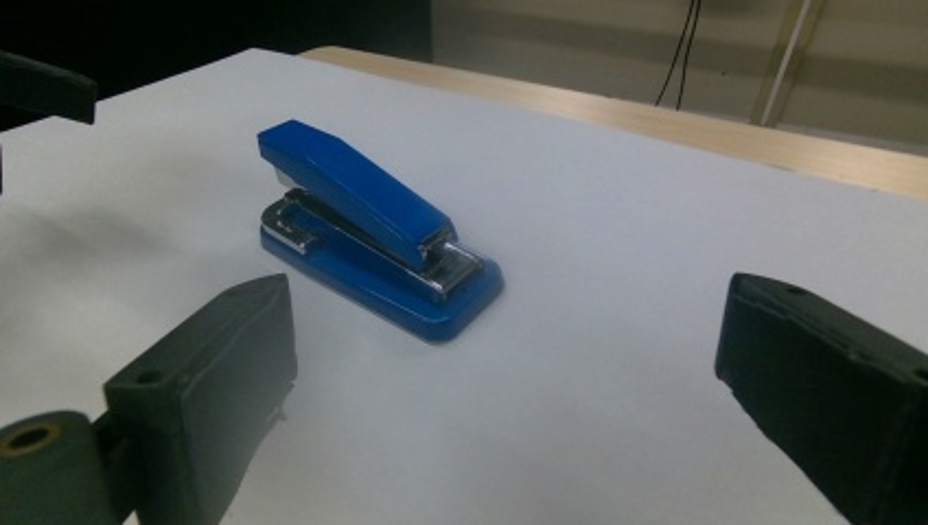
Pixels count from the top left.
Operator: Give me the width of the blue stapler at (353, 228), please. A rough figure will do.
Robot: 58 mm
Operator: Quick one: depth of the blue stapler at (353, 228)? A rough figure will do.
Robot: 220 mm
